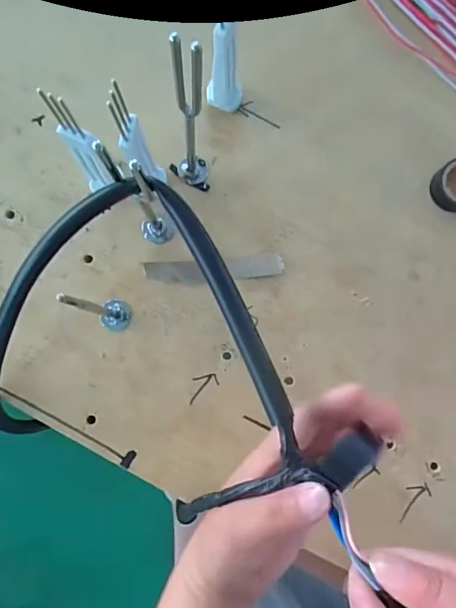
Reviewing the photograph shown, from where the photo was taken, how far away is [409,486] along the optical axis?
373 mm

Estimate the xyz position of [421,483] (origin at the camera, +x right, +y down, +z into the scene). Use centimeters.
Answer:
(15.5, 14.4, 37.3)

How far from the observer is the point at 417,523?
0.369m

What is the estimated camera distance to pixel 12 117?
392 mm

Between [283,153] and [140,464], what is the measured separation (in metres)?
0.282

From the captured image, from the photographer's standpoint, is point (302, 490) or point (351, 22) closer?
point (302, 490)

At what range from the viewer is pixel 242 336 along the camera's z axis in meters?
0.253

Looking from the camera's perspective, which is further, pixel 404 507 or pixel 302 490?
pixel 404 507

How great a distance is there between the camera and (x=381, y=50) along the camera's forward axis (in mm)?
388

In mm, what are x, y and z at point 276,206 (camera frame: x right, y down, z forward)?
(41, -83, 394)

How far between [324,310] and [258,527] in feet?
0.622

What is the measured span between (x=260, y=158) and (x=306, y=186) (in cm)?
4.6

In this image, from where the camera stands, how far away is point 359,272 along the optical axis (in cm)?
38.6

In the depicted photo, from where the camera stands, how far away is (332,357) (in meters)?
0.380

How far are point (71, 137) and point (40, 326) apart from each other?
0.158m

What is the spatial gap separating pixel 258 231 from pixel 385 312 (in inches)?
4.89

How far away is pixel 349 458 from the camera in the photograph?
248 millimetres

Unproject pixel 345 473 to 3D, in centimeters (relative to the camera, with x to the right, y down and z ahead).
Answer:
(6.2, 8.9, 24.5)

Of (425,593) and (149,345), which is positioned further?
(149,345)

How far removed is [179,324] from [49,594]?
107.2 cm

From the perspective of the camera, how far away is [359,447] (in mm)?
249
